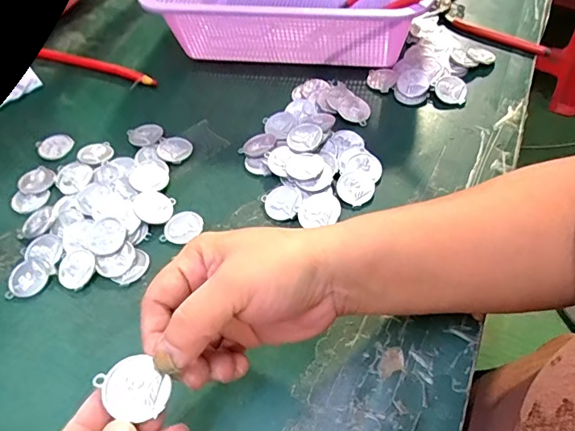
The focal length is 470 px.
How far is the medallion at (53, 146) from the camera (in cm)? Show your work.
Endpoints: (36, 146), (73, 146)
True span ≈ 3.3 cm
Span in the image = 73 − 36 = 37 px
Depth = focal length × true span / span in the image = 470 × 3.3 / 37 = 41.9 cm
